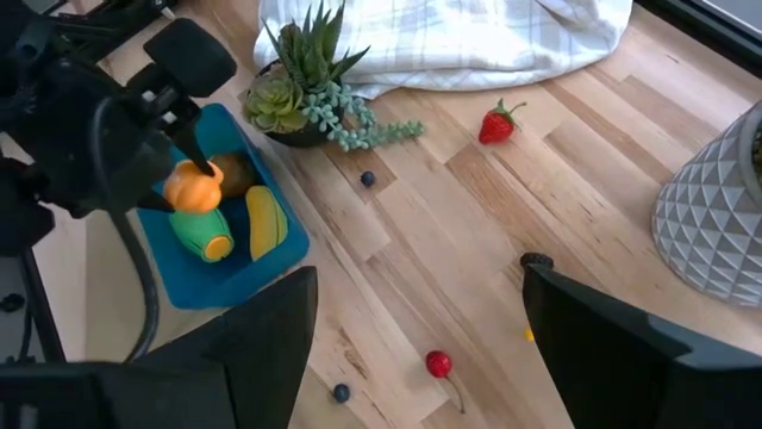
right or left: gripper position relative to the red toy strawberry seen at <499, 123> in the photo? Left.
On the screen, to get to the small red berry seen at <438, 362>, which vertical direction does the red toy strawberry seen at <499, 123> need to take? Down.
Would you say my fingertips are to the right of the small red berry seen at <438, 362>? No.
